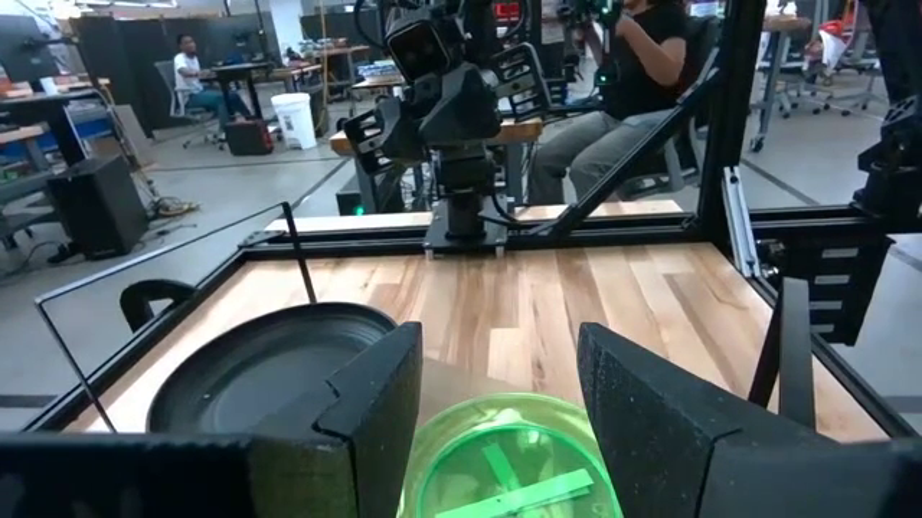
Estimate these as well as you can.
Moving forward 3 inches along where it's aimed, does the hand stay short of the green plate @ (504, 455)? yes
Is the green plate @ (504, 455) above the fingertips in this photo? No.
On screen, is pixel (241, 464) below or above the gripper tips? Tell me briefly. Pixel (241, 464) appears below the gripper tips in the picture.
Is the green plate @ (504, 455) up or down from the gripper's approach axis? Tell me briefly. It's down.
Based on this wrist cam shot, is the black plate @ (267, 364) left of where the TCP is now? yes
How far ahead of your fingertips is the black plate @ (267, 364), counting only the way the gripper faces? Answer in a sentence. Looking down the gripper's axis, the fingertips are behind the black plate @ (267, 364) by 28.3 centimeters.
